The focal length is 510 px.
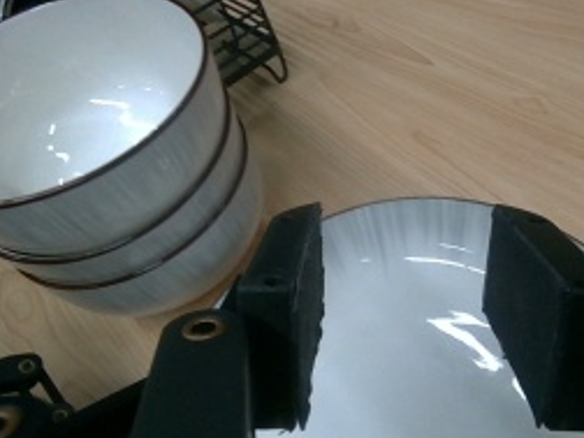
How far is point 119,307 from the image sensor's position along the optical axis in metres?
0.21

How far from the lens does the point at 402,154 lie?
0.922ft

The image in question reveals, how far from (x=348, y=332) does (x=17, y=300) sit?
196 mm

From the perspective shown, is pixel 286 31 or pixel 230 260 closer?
pixel 230 260

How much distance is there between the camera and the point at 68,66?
235mm

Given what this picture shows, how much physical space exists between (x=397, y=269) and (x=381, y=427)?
6.5 centimetres

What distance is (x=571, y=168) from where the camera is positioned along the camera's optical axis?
24.1 centimetres

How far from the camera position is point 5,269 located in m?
0.32

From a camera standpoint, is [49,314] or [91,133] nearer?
[91,133]

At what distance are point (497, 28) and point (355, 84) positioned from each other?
103 mm

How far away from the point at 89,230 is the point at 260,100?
196 millimetres

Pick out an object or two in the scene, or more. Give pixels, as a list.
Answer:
- wire rack (214, 5)

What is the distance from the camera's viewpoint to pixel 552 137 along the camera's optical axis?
10.09 inches

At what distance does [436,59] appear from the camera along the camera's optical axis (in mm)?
322

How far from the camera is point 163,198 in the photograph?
0.595 feet

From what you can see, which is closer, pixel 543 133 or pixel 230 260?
pixel 230 260

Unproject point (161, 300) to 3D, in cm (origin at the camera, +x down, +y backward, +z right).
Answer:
(3.4, -21.7, -5.3)

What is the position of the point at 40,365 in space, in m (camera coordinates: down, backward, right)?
(0.055, -0.200, -0.093)
